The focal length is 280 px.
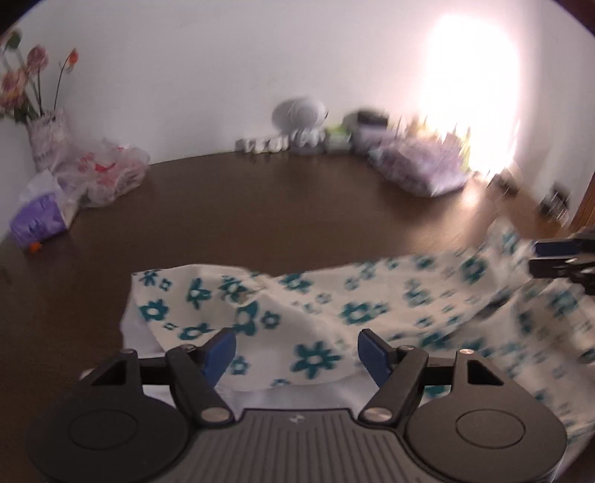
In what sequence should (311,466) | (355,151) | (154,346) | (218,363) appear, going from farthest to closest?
(355,151) > (154,346) > (218,363) > (311,466)

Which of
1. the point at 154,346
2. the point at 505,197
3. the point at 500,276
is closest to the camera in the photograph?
the point at 154,346

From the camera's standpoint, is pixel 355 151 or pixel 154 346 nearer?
pixel 154 346

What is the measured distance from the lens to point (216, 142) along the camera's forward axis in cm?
61.4

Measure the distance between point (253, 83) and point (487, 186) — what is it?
0.581 metres

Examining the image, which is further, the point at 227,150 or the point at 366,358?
the point at 227,150

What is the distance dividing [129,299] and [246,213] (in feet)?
0.624

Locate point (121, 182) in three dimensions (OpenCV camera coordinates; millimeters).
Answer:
(-364, -171, 460)

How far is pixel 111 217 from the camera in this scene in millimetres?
375

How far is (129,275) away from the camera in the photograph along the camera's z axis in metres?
0.270

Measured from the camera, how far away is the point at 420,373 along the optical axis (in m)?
0.080

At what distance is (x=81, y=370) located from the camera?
17.4 centimetres

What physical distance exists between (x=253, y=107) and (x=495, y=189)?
1.928ft

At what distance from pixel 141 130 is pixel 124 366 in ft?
2.283

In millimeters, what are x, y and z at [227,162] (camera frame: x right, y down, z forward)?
(-146, -216, 528)

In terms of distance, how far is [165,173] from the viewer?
1.657ft

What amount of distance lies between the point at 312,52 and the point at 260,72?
5.16 inches

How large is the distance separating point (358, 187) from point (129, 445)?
0.438m

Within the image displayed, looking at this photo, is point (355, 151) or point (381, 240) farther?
point (355, 151)

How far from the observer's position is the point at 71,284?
25.6cm

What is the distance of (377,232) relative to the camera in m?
0.328

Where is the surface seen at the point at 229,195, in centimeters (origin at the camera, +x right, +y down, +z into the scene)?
(-10.7, -11.0, 40.9)

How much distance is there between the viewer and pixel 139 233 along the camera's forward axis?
334 mm
